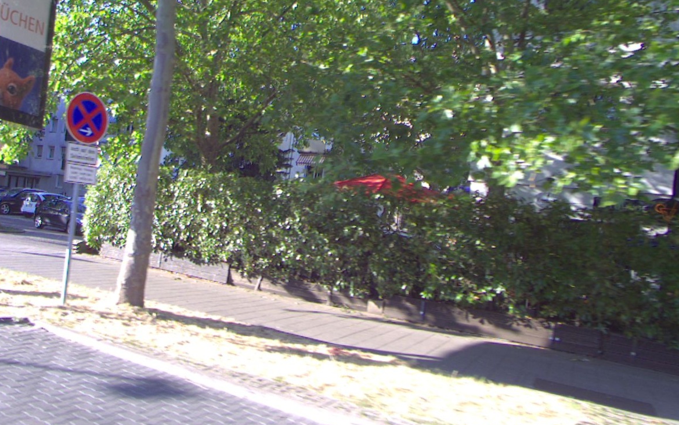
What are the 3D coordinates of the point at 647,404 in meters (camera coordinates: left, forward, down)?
(-3.60, 7.25, 2.20)

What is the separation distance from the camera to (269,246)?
11746mm

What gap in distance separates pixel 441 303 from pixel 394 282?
99cm

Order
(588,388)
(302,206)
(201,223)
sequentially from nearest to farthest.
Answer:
(588,388) < (302,206) < (201,223)

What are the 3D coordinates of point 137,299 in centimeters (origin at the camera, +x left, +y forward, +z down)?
(258, 701, 106)

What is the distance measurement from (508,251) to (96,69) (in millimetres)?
8064

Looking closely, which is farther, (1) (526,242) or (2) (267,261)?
(2) (267,261)

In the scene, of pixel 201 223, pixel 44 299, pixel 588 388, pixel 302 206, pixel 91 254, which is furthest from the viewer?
pixel 91 254

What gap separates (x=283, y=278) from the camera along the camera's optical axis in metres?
12.0

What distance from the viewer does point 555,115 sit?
19.6ft

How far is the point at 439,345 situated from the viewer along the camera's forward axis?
909 centimetres

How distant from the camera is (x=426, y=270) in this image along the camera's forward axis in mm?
10474

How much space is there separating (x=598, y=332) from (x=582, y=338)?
0.80 ft

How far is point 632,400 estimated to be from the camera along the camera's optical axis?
7.30 meters

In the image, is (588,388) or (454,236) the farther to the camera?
(454,236)

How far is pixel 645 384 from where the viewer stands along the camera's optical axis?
27.7 feet

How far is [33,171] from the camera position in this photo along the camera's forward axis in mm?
57188

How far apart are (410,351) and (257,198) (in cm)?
492

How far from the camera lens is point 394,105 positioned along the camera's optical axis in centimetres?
702

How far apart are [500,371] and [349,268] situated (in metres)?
4.31

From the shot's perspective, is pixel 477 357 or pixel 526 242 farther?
pixel 526 242

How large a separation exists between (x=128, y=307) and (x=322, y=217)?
4.91 meters

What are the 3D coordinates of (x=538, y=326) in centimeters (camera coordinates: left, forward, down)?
(-335, 1023, 187)
